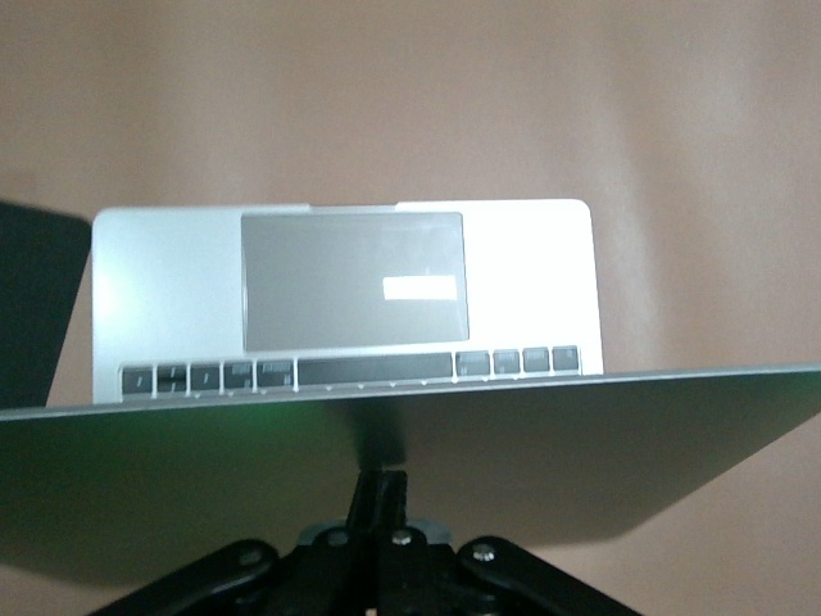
Operator: Moving the trackpad at (353, 282) so it sits at the lid at (386, 436): farther from the camera, or closer to the camera?
A. farther B. closer
Robot: B
Operator: Given a maximum jaw aperture of 6 in, is the trackpad at (353, 282) too wide to be grasped between the jaws?
A. No B. Yes
Robot: A
Operator: In the image, is the lid at (386, 436) down or up with respect to the trackpad at (353, 282)?
A. up B. down
Robot: B
